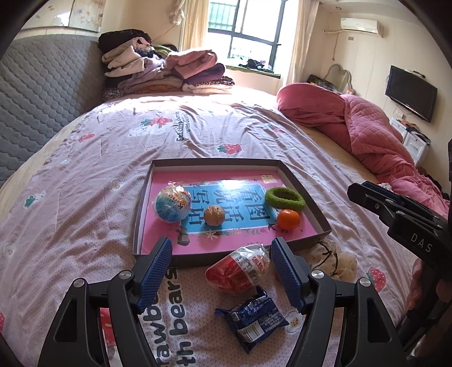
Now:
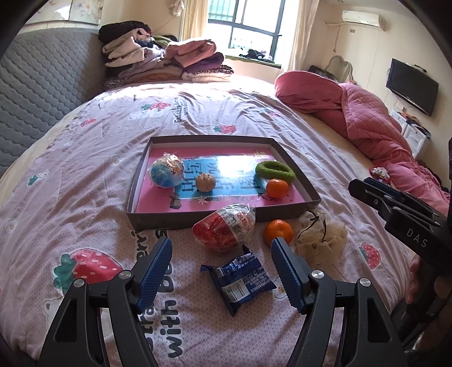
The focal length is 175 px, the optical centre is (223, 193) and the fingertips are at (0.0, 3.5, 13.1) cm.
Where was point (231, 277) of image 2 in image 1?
[247, 320]
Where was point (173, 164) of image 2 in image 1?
[179, 198]
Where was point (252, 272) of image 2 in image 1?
[267, 313]
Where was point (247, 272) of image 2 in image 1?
[262, 314]
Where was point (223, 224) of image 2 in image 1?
[238, 270]
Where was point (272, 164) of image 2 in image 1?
[281, 190]
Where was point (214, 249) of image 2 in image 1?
[229, 293]
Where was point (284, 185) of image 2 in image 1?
[295, 216]
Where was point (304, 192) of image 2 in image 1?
[315, 221]
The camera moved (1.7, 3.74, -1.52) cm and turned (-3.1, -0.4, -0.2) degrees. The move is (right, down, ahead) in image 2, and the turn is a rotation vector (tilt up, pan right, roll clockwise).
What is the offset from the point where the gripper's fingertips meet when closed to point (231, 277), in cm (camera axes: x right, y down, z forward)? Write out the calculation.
Match in image 1: (247, 320)
Lens distortion: too large to triangulate
Depth by eye ≈ 17.1 cm
Right of the camera ≈ 0.9 cm
Down from the camera ≈ 8.9 cm
From the fingertips = (right, down, depth) - fingertips = (0.9, 8.9, 17.1) - (0.0, 3.5, 13.1) = (0.9, 5.4, 4.0) cm
Would closing now pinch that exact spot? no
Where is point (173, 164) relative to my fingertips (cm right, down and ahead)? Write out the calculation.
Match in image 1: (179, 198)
Lens distortion: small
With the camera's turn undone = (179, 198) rotated by (3.1, 0.4, 0.2) degrees = (180, 188)
Shift in y = 188 - 164 = 24 px
Pixels from centre = 188 - 193 = -5 px
Depth = (focal length * move down - pixels from centre * move ahead) / shift = (175 * 3.74 - (-5) * (-1.52)) / 24 = (654.5 - 7.6) / 24 = 646.9 / 24 = 27.0 cm
Right of the camera ≈ -8.0 cm
Down from the camera ≈ -4.7 cm
From the fingertips = (right, down, depth) - fingertips = (-8.0, -4.7, 27.0) - (0.0, 3.5, 13.1) = (-8.0, -8.2, 13.9) cm
Would closing now pinch that exact spot? no
